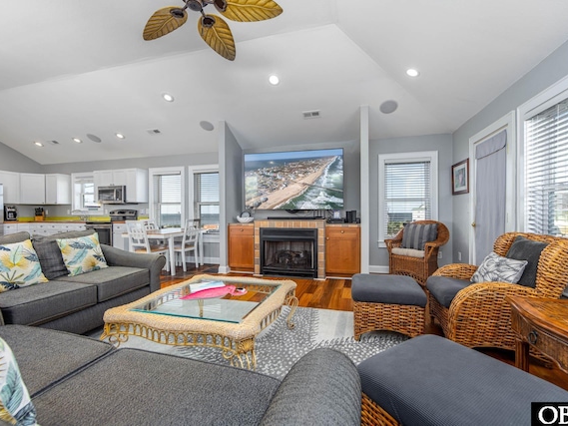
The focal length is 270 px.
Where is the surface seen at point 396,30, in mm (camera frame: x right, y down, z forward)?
(1114, -1795, 2579)

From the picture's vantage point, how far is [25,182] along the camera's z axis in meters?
6.47

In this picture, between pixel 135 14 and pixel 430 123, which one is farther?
pixel 430 123

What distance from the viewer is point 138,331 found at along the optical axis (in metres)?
1.79

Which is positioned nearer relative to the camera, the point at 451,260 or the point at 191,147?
the point at 451,260

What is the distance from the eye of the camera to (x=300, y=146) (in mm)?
5028

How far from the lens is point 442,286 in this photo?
211 centimetres

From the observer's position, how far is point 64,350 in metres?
1.24

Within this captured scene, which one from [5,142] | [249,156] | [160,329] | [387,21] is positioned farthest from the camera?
[5,142]

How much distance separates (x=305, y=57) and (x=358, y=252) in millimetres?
2843

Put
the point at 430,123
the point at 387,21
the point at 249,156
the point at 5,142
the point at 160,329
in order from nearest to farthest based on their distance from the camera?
the point at 160,329 → the point at 387,21 → the point at 430,123 → the point at 249,156 → the point at 5,142

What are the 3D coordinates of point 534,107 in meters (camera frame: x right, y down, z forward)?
(2.20, -0.93, 2.27)

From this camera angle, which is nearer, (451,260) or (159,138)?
(451,260)

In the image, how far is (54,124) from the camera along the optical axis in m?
5.36

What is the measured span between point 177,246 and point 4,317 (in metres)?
3.07

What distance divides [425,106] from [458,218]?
1765 millimetres

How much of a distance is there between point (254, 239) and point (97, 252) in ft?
7.27

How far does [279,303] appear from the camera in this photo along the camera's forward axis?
6.45 feet

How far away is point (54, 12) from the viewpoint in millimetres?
2792

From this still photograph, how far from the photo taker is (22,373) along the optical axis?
1.09 meters

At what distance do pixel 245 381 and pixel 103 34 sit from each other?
3.96m

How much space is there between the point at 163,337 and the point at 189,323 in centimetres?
28

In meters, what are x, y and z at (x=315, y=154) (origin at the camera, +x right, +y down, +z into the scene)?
(0.56, -1.01, 4.54)
